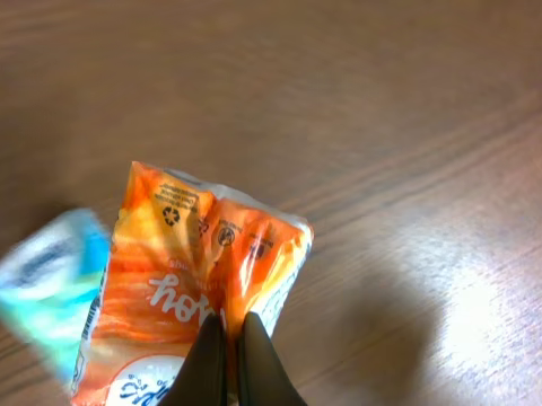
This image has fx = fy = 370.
**What's the z-distance of point column 66, row 141 from the camera?**
~184 mm.

**What's the z-distance of point column 355, row 59 from the camera?**
~230 mm.

**What's the z-distance of point column 262, row 55 from the camera?**
~214 mm.

**What's the z-distance of point column 347, row 373 from the camera?**
~225 mm.

**What's the z-distance of point column 80, row 217 from the camera?**
~185 mm.

**What's the z-distance of point column 427, row 169 from the camera?**
~243 mm.

